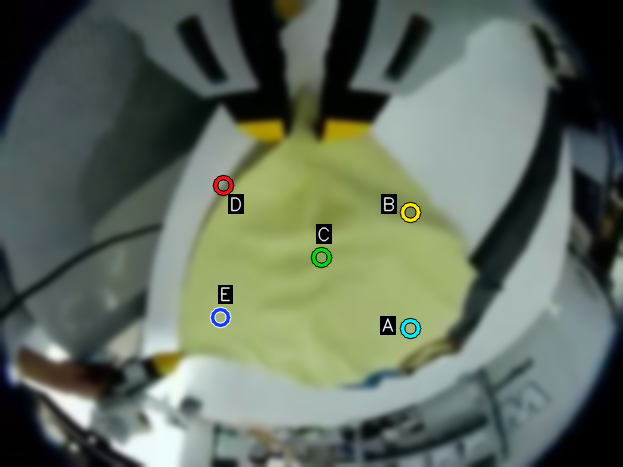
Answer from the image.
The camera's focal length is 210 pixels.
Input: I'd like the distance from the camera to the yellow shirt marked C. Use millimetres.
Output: 156 mm
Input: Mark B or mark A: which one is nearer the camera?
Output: Mark B
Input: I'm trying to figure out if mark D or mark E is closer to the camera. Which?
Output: Mark D
